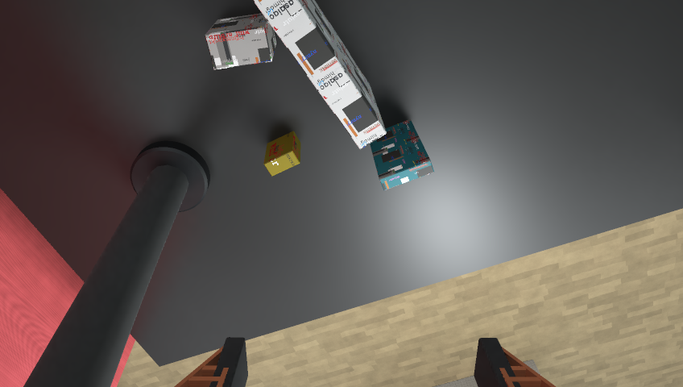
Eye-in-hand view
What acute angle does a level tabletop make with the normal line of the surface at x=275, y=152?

about 0 degrees

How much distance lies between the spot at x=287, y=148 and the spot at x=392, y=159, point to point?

about 116 mm

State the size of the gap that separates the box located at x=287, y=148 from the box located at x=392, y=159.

about 81 mm

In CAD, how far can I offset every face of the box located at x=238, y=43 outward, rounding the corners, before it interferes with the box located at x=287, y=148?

about 102 mm

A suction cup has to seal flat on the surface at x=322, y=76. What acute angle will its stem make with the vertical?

about 0 degrees

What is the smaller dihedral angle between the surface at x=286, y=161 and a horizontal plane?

about 0 degrees

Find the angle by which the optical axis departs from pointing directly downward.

about 32 degrees

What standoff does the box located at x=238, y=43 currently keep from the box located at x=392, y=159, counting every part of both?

about 149 mm

